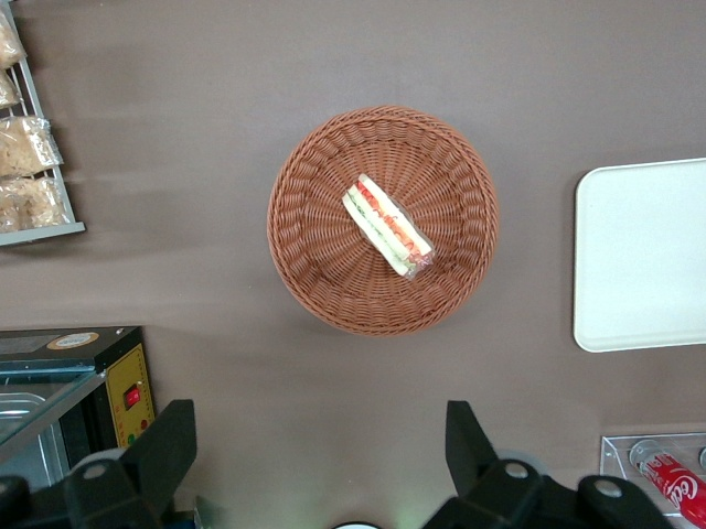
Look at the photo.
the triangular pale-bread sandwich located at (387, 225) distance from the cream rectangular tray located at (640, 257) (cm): 37.8
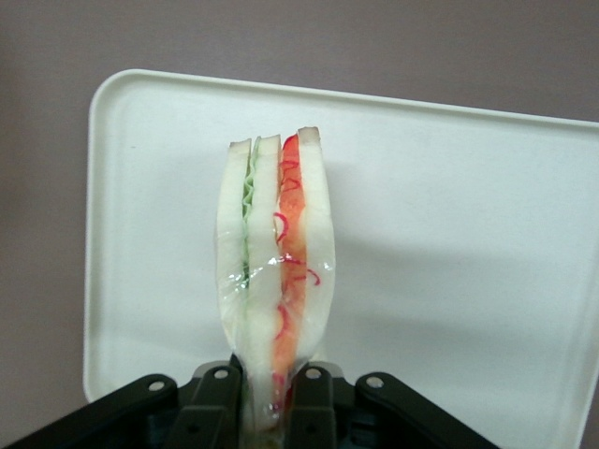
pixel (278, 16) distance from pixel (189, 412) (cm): 24.6
